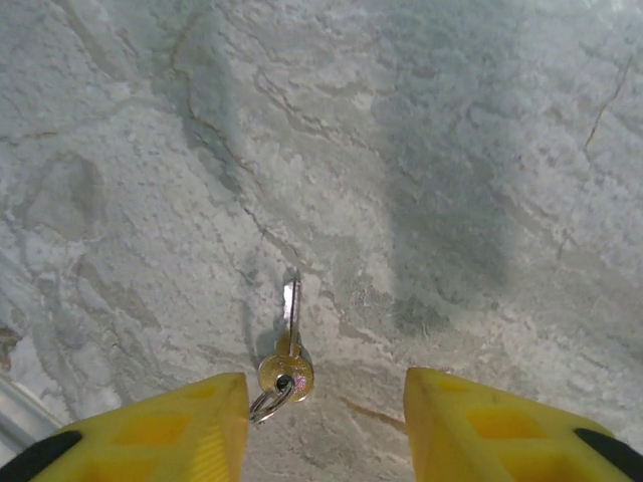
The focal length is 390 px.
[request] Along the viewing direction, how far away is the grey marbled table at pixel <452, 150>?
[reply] About 9.7 centimetres from the camera.
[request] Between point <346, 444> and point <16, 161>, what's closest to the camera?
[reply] Closer: point <346, 444>
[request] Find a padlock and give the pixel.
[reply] I'd need a view that shows the padlock, and this one doesn't.
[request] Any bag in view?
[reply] No
